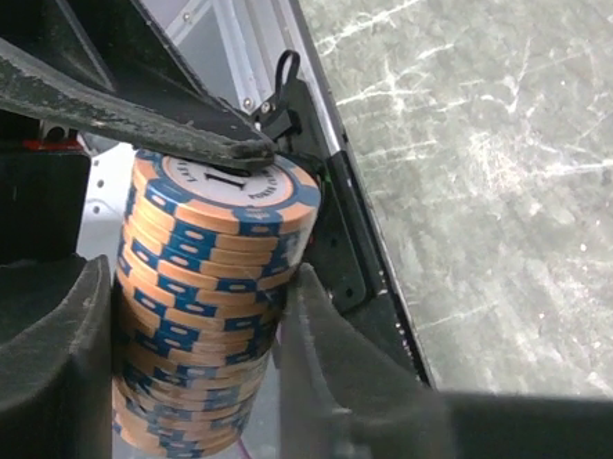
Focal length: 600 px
Q1. What is the depth value of point (289,288), in cm?
A1. 13

Q2. Report the depth value at point (467,126). I need it in cm.
A2. 40

Q3. Of point (555,267) and point (147,53), which lies nearer to the camera?
A3. point (147,53)

Q4. What is the Euclidean distance between point (289,288) and point (606,285), in cm?
A4. 26

Q5. How far from the camera would you say point (606,285) is, in cm?
A5. 34

